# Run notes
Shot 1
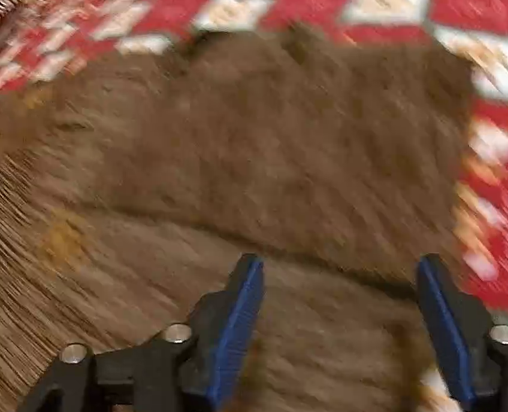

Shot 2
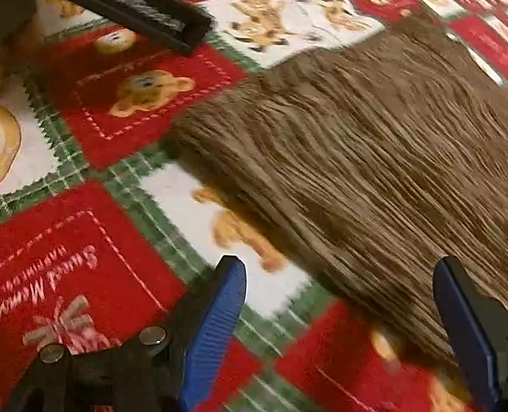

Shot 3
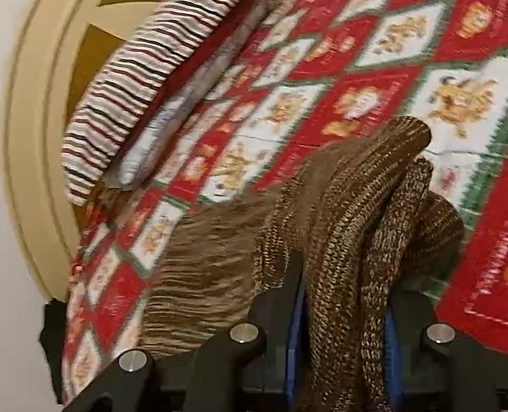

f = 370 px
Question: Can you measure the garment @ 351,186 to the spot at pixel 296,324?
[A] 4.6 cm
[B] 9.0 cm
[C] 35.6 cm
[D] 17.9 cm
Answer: A

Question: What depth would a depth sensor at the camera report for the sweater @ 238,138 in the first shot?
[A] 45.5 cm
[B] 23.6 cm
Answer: B

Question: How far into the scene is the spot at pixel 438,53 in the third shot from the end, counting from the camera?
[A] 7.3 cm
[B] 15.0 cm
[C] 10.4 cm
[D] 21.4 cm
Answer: D

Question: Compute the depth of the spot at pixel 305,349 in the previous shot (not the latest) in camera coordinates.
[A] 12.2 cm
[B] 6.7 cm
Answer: A

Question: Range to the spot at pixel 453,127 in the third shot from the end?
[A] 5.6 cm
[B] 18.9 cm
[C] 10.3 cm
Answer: B

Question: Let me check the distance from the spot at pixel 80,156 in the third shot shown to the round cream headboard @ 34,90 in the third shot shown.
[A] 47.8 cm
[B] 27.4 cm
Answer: A

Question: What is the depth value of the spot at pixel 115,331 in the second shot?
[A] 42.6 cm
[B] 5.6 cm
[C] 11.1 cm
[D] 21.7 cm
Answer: C

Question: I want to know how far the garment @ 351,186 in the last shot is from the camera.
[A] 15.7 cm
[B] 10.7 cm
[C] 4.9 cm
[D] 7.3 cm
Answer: B

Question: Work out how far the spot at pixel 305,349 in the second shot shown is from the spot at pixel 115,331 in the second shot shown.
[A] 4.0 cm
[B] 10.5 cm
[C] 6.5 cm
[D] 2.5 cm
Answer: C

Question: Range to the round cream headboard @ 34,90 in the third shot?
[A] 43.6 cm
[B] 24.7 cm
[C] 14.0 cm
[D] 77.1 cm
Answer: D

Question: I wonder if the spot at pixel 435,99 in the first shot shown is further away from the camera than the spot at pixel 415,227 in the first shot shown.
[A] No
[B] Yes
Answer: B

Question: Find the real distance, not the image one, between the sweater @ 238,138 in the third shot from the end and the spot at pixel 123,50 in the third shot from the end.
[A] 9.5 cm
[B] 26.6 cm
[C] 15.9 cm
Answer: B

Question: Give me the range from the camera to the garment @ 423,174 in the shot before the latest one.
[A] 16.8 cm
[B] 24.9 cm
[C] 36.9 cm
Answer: A

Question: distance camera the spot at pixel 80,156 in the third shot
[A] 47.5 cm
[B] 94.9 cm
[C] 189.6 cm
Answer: A

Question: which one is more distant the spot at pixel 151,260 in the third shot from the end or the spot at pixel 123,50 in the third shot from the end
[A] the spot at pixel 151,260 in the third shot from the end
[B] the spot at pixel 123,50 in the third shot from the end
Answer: B

